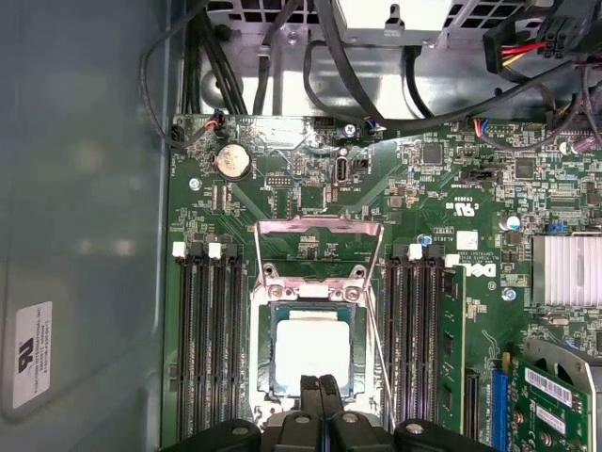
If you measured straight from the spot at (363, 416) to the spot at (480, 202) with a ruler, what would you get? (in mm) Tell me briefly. Between the spot at (363, 416) and the spot at (480, 202), the distance is 169 millimetres.
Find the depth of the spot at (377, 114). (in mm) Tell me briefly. The distance between the lens and the spot at (377, 114) is 205 millimetres.
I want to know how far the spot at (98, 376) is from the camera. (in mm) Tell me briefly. The spot at (98, 376) appears at a camera distance of 158 millimetres.
